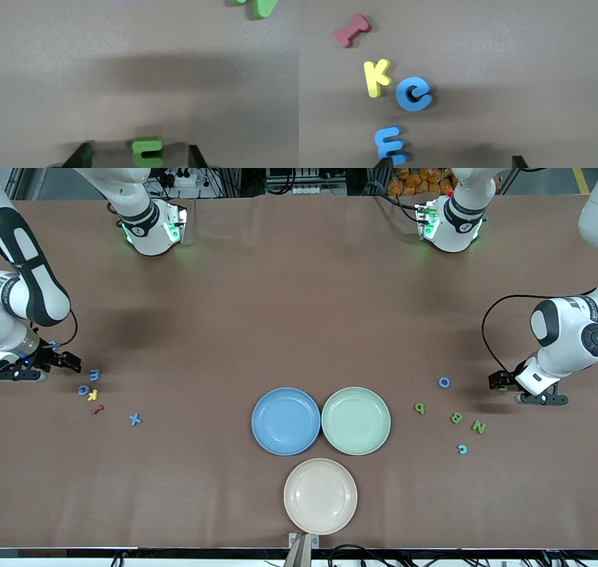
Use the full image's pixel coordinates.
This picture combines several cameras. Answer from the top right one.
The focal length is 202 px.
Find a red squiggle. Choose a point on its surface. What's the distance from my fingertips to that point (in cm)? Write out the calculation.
Where the fingertips would meet: at (453, 159), depth: about 16.4 cm
Red squiggle: at (352, 28), depth: about 18.0 cm
Ahead = object depth - fingertip depth = 18.0 - 16.4 = 1.6 cm
Right of the fingertips: about -9.2 cm
Down from the fingertips: about -11.2 cm
Total distance = sqrt(ahead^2 + right^2 + down^2) = sqrt(1.6^2 + (-9.2)^2 + (-11.2)^2) = 14.6 cm
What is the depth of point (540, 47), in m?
0.19
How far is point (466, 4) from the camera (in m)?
0.18
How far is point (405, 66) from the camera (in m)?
0.19
